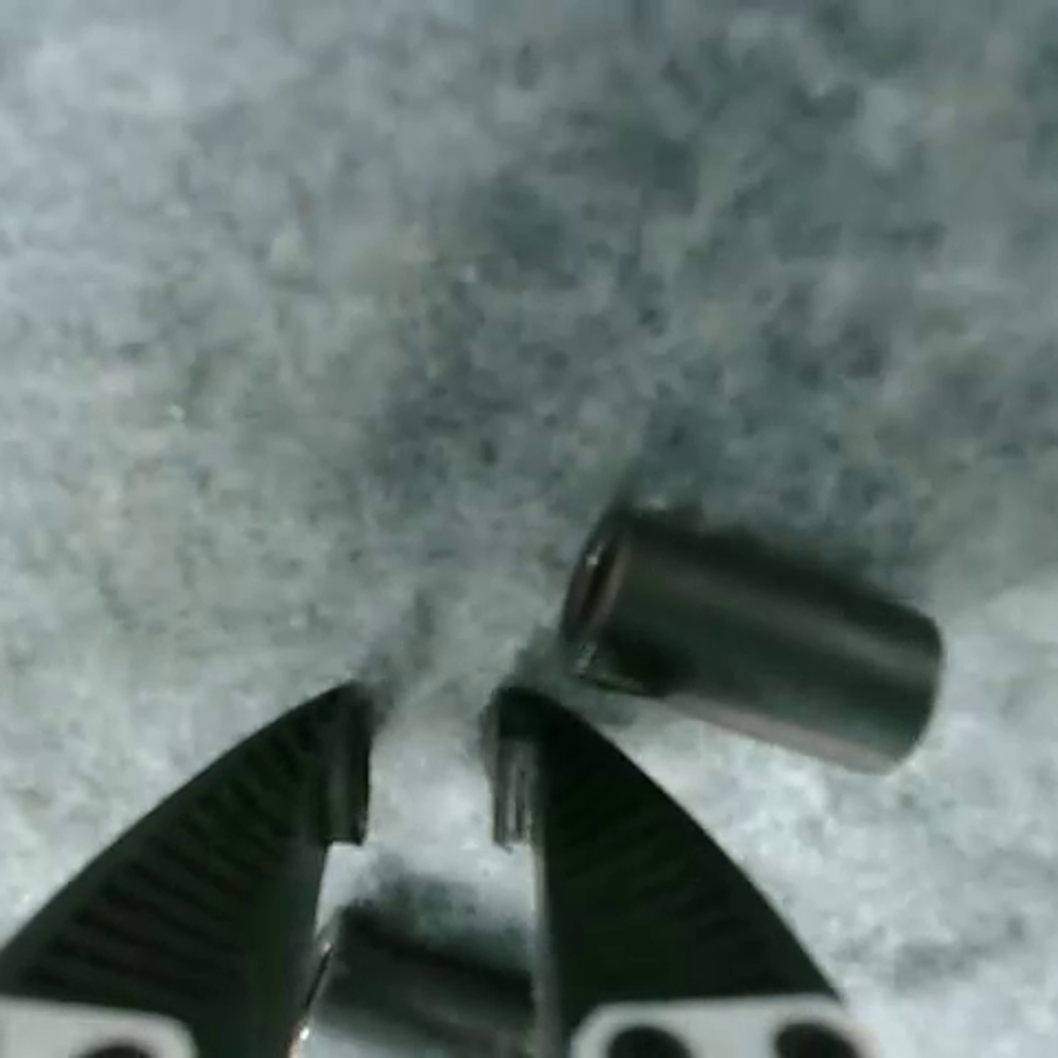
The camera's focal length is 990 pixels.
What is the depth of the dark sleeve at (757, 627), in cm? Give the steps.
Actual span ≈ 2.3 cm
Edges: (725, 729), (783, 548)
Span in pixels = sqrt((783 - 725)^2 + (729 - 548)^2) = 190 px
Distance from the camera = focal length * actual span / span in pixels = 990 * 2.3 / 190 = 12.0 cm
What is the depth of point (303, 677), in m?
0.141
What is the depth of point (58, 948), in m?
0.082
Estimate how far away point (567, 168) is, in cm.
10.8
